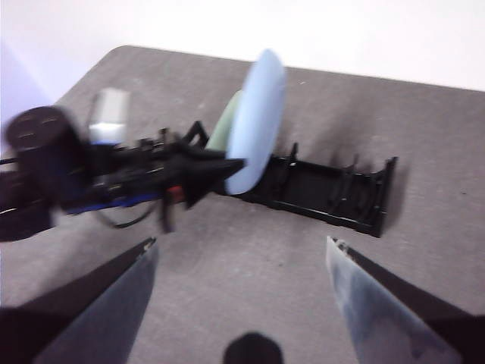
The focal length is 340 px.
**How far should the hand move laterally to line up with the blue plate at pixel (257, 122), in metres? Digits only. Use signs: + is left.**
-0.011

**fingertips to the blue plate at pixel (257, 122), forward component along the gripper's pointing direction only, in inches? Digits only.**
12.5

